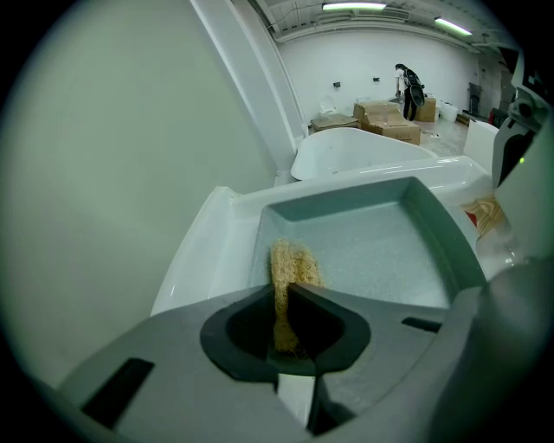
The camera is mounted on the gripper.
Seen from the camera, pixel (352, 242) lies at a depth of 13.5 cm.
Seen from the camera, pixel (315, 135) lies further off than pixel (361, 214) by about 103.1 cm.
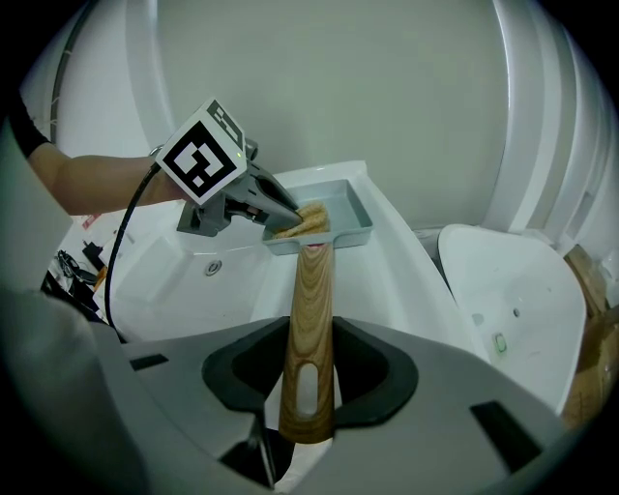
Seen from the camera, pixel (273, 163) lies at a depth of 52.0 cm.
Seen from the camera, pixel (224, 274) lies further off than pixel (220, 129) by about 31.9 cm.
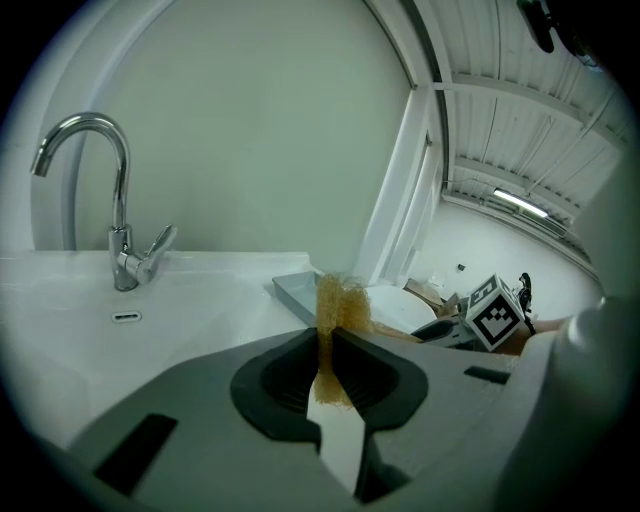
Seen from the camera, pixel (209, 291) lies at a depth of 27.0 cm.
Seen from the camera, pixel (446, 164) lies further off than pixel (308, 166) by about 156.0 cm.
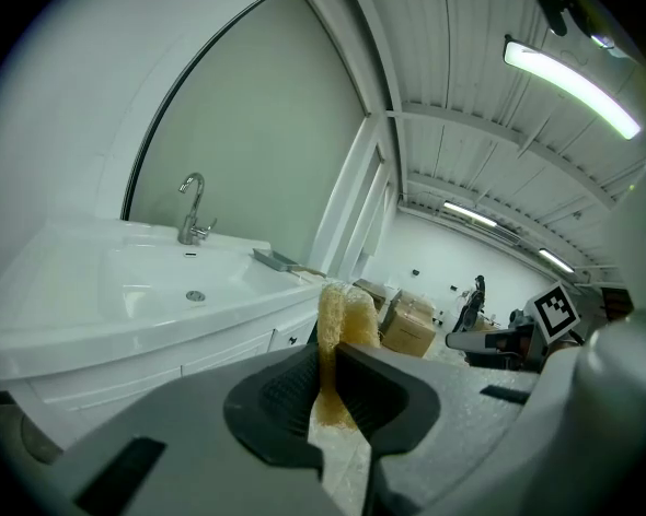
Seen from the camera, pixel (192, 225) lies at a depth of 51.6 cm.
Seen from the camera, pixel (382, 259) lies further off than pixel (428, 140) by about 250.4 cm.
